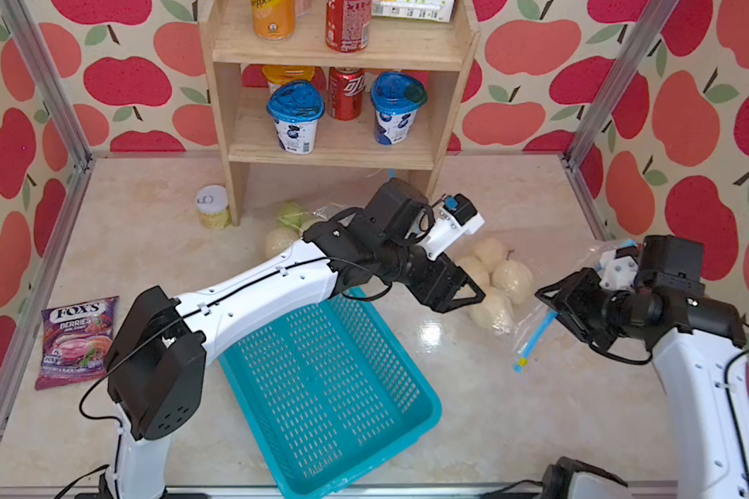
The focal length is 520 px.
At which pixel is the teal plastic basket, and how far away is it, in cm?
(331, 397), 87.9 cm
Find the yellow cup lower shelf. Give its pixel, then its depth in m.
(276, 75), 0.925 m
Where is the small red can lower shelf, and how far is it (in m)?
(346, 86), 0.923 m
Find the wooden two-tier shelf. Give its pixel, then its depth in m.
(443, 50), 0.779 m
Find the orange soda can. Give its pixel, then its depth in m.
(272, 16), 0.757 m
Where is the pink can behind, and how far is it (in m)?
(301, 8), 0.829 m
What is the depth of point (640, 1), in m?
0.98
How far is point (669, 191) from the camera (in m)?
0.95
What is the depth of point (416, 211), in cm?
63.4
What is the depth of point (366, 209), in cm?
64.0
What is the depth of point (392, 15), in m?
0.82
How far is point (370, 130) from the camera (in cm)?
97.4
